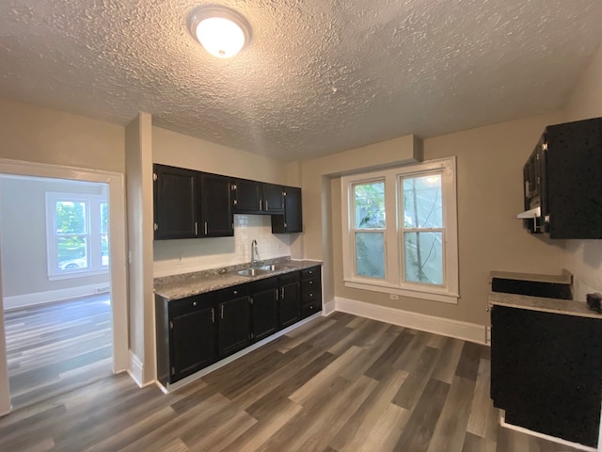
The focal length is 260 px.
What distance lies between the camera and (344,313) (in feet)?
14.3

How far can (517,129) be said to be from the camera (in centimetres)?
288

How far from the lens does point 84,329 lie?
387 centimetres

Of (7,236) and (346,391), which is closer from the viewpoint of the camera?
(346,391)

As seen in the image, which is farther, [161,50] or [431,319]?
[431,319]

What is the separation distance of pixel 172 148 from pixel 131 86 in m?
1.03

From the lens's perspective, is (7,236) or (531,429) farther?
(7,236)

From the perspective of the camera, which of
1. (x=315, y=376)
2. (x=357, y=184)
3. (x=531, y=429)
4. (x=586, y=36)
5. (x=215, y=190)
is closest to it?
(x=586, y=36)

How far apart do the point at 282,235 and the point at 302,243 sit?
1.23ft

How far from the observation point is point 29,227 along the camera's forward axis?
5.11 metres

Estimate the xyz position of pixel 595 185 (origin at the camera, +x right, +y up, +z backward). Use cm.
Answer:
(178, 25, -154)

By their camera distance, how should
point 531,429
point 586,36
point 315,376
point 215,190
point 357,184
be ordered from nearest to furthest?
point 586,36 → point 531,429 → point 315,376 → point 215,190 → point 357,184

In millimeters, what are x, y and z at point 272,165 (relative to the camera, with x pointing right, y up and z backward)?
(-482, 1020, -4293)

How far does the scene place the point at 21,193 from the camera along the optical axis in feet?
16.5

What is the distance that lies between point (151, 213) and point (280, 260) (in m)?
2.32

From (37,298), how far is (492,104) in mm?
7993

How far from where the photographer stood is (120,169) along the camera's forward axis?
2740mm

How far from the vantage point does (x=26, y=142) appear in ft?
7.30

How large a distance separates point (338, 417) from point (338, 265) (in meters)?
2.64

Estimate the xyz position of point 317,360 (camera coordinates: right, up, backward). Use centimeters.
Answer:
(19, -152, -289)

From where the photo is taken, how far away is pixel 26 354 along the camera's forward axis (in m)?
3.09

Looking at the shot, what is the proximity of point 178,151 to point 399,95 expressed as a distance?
2.49 m

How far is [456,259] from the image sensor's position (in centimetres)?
331
